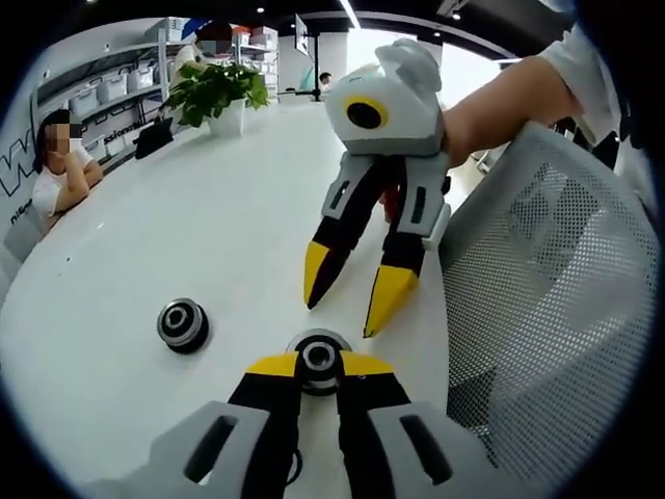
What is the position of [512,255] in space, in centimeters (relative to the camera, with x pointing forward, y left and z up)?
(14.8, -16.7, -0.2)

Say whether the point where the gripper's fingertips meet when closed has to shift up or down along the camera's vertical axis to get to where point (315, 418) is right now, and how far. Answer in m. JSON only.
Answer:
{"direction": "down", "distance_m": 0.044}

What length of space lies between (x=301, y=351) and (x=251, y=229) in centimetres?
16.2

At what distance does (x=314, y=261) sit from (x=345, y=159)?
0.295ft

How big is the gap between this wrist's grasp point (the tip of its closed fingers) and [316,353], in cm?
1.5

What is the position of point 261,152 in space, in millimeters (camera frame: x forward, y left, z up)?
(446, 152, 227)

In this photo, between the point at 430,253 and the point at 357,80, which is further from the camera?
the point at 430,253

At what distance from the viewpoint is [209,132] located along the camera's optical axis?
72.5 cm

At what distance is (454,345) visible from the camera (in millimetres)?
156

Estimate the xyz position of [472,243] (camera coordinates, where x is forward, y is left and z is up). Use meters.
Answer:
(0.200, -0.153, 0.010)

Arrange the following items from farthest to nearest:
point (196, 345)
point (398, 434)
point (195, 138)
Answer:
point (195, 138) > point (196, 345) > point (398, 434)

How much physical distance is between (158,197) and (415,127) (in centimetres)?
42.7

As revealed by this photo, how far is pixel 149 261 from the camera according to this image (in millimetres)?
197

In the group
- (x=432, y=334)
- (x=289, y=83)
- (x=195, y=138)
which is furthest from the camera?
(x=289, y=83)

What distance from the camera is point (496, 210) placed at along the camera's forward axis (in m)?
0.18

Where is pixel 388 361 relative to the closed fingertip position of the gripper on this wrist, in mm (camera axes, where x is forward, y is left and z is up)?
(22, -38, -18)

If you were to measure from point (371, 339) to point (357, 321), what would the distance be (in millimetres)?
18

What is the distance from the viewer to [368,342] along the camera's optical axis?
0.15 metres

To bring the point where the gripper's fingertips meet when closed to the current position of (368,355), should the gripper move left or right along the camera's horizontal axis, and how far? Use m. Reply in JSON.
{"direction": "right", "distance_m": 0.024}

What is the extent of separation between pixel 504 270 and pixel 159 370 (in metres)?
0.30

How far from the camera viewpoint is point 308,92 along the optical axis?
152.2 centimetres

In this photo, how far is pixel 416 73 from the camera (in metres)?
0.09

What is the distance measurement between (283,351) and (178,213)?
26.2 centimetres

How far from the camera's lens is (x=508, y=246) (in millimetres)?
156

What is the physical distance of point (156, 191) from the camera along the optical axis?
33.5 cm

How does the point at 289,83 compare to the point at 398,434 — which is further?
the point at 289,83

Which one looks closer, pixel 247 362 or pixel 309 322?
pixel 247 362
